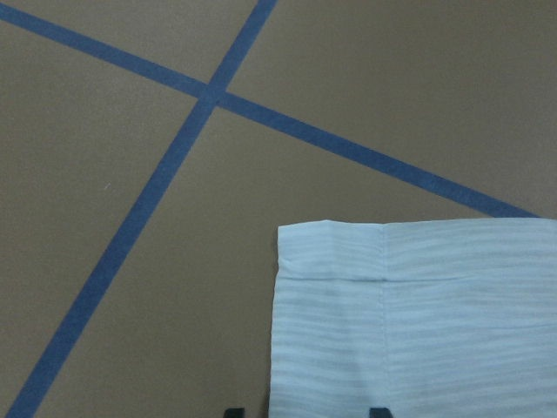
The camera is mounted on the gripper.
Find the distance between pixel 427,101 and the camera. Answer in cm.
21.2 centimeters
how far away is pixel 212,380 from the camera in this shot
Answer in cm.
16.2 centimeters
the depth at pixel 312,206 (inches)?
7.5 inches
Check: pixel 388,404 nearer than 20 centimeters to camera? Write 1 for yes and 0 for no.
1
